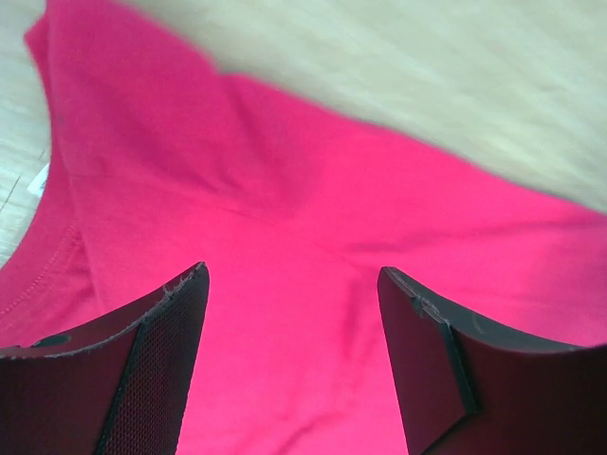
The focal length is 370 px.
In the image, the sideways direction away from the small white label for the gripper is right.
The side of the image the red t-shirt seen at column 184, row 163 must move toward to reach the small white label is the left.
